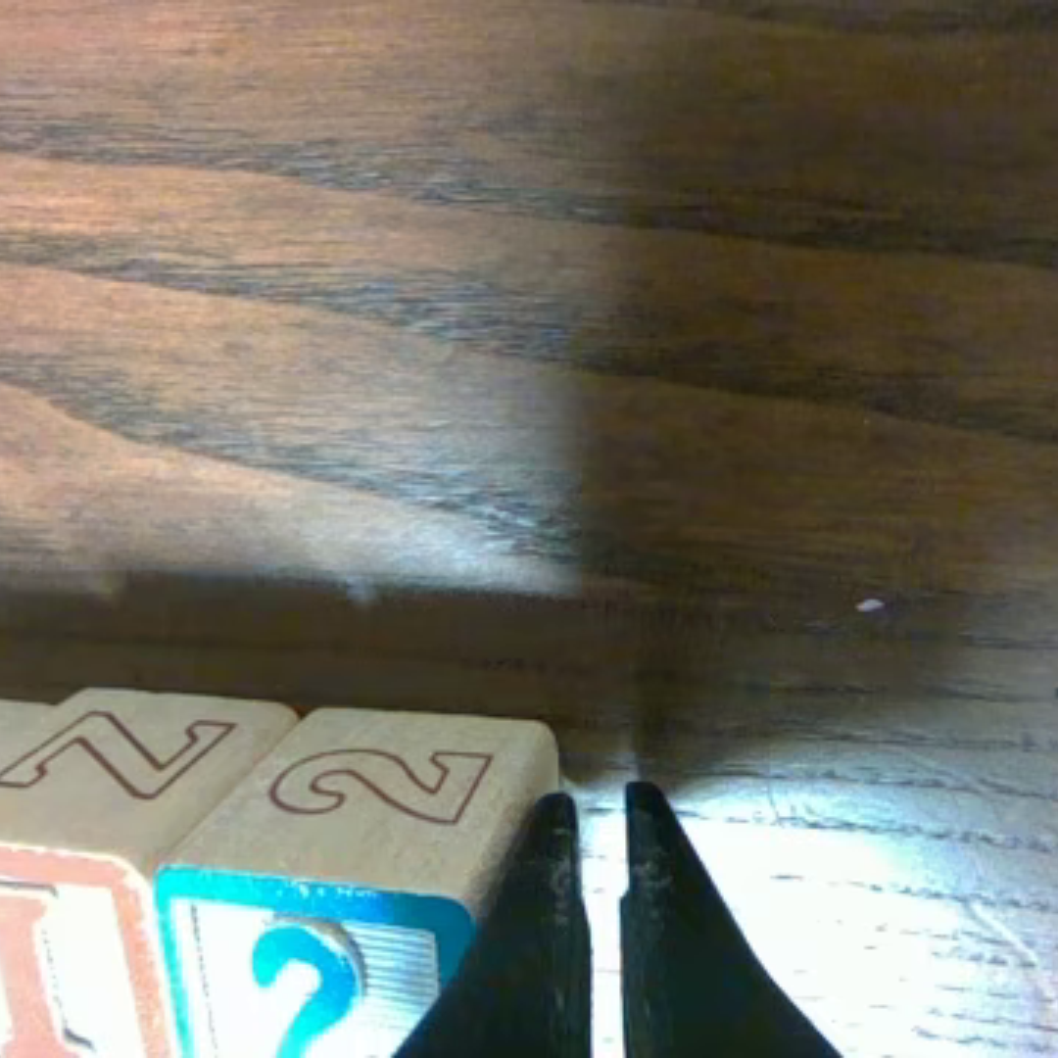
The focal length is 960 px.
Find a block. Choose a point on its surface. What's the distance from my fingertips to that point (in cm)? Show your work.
Where the fingertips would meet: pixel (570, 874), depth ≈ 9.5 cm
Block: pixel (324, 886), depth ≈ 7.7 cm
Forward = object depth − fingertip depth = 7.7 − 9.5 = -1.8 cm
Right of the fingertips ≈ -2.0 cm
Down from the fingertips ≈ -0.6 cm
Distance = √(forward² + right² + down²) = √((-1.8)² + (-2.0)² + (-0.6)²) = 2.8 cm
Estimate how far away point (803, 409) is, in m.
0.088
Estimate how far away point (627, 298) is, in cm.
8.9
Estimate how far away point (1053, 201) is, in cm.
7.9
